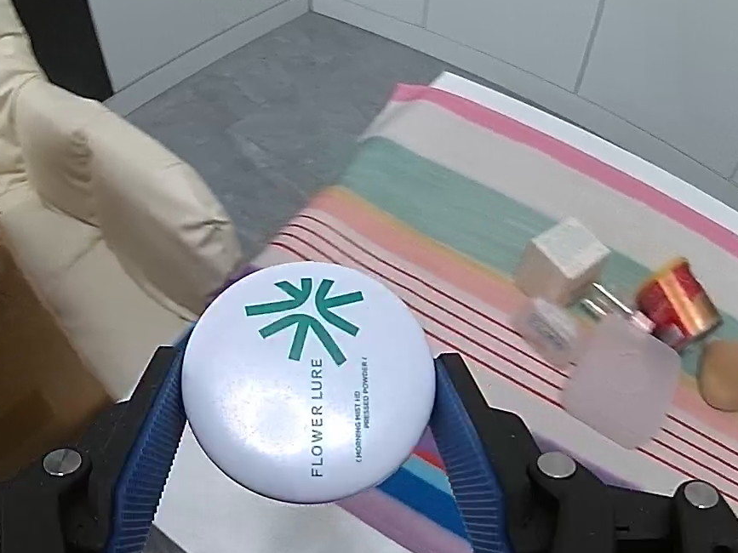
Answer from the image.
Which way along the image's horizontal axis does the striped cloth at (x=439, y=202) need to go to meet the cardboard box at (x=0, y=387)? Reply with left or right.
left
Would the robot find the white powder compact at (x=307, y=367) too wide for its fingers, which open to 10 centimeters?
No.
quick one: does the cardboard box at (x=0, y=387) move right or left to get to the white powder compact?
right
Which vertical direction in the frame gets the cardboard box at (x=0, y=387) over to the striped cloth at (x=439, y=202)?
up
The cardboard box at (x=0, y=387) is fixed. To meet it, should the striped cloth at (x=439, y=202) go farther from the camera or closer to the camera? Reply with one of those two words.
closer
With respect to the image's vertical axis, is the striped cloth at (x=439, y=202) displaced down or up from the white powder compact?
up
